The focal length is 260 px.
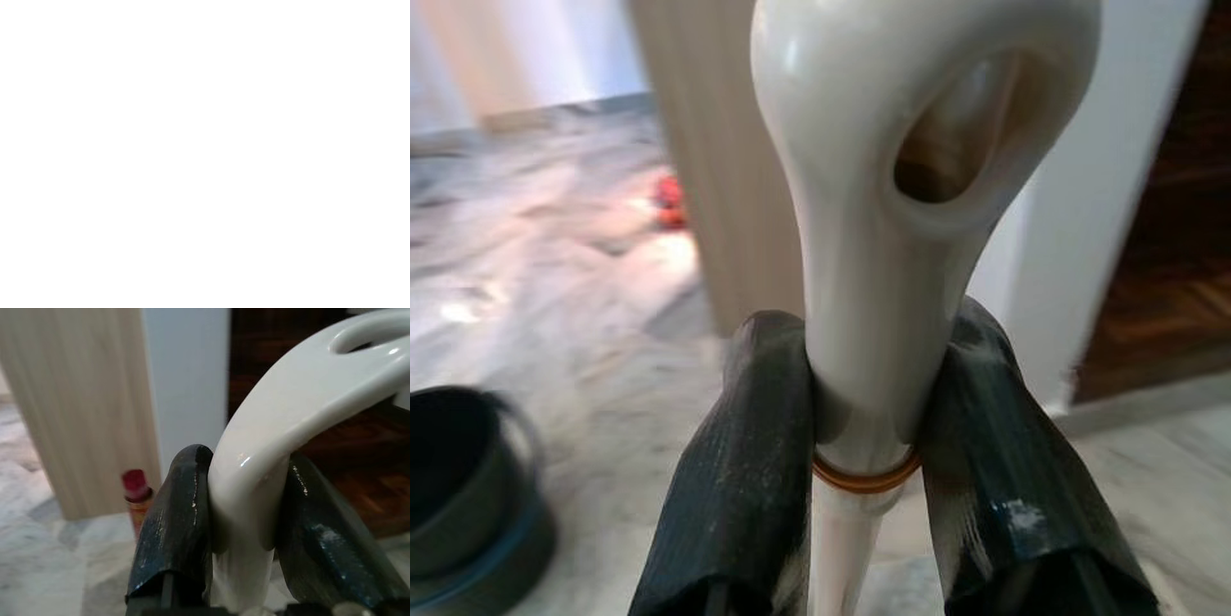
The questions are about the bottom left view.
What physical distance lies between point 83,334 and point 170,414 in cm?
53.5

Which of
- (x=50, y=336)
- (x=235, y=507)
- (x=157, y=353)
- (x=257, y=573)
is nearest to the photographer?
(x=235, y=507)

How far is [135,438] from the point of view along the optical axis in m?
1.011

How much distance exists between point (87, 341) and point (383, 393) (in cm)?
93.6

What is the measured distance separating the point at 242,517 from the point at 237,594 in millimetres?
37

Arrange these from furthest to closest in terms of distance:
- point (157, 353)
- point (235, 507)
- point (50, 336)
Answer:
point (50, 336)
point (157, 353)
point (235, 507)

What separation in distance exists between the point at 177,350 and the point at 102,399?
1.830 feet

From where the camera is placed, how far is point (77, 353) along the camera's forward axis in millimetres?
840

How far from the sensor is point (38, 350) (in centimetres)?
82.6

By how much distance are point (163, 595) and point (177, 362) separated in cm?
43.9

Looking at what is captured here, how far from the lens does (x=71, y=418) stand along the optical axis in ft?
3.031

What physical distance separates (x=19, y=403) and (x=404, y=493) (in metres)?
1.406

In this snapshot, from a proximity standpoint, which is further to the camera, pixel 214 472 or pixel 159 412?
pixel 159 412

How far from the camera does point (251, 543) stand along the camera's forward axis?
0.227 feet

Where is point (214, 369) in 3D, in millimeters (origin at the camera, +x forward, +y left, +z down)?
(480, -18, -161)

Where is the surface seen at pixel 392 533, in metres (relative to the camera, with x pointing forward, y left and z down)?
(0.891, -0.648, 0.262)

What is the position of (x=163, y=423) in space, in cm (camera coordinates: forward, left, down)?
(52.1, 8.1, -6.7)

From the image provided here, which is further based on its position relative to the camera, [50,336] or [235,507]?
[50,336]

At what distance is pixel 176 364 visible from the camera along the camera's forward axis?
1.515ft

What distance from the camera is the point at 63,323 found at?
2.651ft

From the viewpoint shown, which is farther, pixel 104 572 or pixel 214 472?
pixel 104 572

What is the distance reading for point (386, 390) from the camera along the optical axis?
73 millimetres

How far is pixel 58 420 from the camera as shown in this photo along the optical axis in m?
0.922
